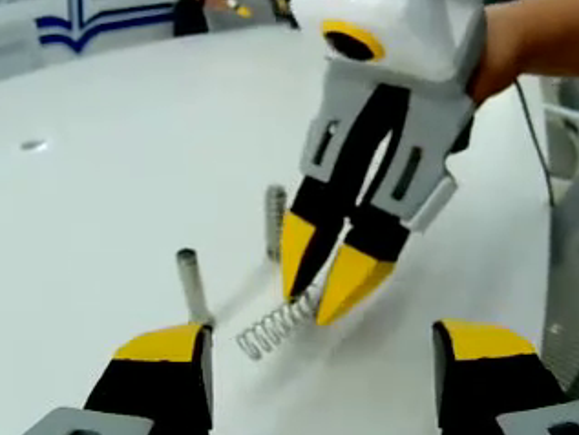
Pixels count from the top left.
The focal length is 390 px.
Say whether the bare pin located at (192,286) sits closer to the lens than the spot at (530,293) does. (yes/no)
Yes
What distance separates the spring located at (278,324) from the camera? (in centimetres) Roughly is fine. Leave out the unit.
19
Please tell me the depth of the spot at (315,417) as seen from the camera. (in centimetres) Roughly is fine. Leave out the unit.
18
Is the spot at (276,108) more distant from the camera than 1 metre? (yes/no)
No
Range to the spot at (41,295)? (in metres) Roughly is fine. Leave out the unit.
0.24
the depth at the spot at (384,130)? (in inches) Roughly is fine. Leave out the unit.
8
